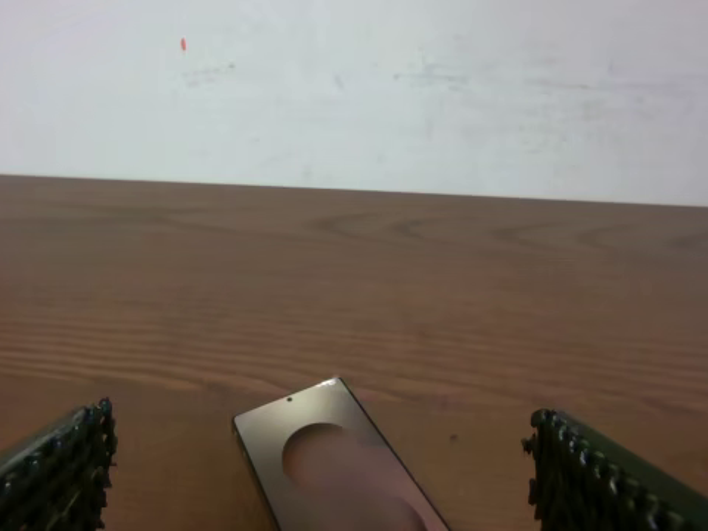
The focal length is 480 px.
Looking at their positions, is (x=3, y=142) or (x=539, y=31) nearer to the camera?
(x=539, y=31)

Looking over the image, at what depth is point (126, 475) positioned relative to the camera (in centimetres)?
25.9

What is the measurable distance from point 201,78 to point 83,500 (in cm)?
52.6

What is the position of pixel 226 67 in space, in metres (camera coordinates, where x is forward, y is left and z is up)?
(0.522, 0.141, 0.219)

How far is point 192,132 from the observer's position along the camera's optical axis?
1.833ft

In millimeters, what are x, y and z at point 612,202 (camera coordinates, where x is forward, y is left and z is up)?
(629, -333, 81)

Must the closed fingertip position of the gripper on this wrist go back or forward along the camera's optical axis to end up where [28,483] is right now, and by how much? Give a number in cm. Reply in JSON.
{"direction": "back", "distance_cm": 2.8}

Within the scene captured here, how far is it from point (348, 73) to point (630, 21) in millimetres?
306

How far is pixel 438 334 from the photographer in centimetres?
38.2

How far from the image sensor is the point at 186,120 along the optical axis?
551 millimetres

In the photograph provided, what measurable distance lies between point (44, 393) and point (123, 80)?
374mm

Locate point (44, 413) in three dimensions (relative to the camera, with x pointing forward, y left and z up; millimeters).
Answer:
(290, 194, -93)

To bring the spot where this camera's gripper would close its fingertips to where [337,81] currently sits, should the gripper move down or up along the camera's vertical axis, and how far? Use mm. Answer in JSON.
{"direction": "up", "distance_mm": 238}

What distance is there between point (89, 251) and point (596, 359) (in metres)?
0.454

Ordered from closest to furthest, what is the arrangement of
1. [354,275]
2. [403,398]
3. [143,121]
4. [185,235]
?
[403,398]
[354,275]
[185,235]
[143,121]

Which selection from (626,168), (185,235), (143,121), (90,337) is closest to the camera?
(90,337)

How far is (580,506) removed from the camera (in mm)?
81

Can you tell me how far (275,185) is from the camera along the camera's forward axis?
595mm

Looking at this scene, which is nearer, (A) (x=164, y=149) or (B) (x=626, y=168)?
(A) (x=164, y=149)

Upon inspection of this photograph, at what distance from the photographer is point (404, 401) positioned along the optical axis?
1.048ft

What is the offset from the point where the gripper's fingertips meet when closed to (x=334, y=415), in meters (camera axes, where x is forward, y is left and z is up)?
(0.199, 0.008, -0.058)

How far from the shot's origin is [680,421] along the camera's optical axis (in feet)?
1.056

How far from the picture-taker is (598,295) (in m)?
0.443

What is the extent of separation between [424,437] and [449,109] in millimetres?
387

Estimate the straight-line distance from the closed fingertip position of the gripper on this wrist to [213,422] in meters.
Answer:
0.225

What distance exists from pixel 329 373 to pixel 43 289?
26.1 centimetres
